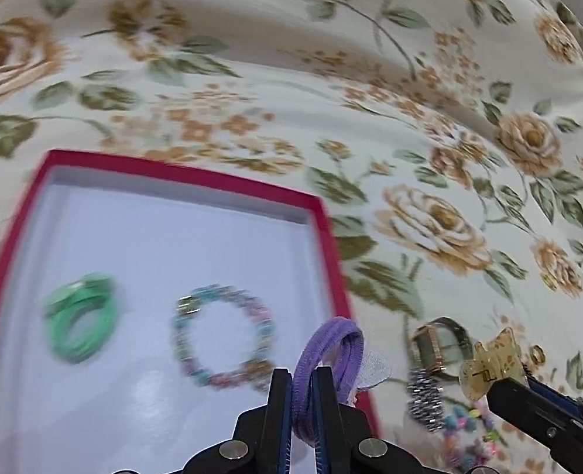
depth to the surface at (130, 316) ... 0.190 meters
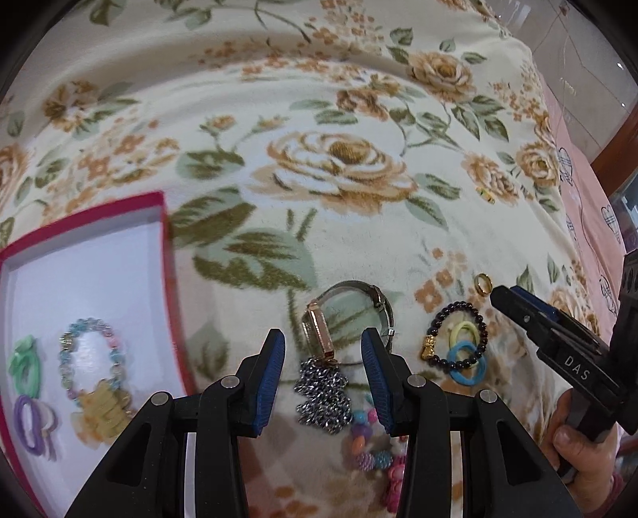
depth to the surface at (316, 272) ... 0.172 meters
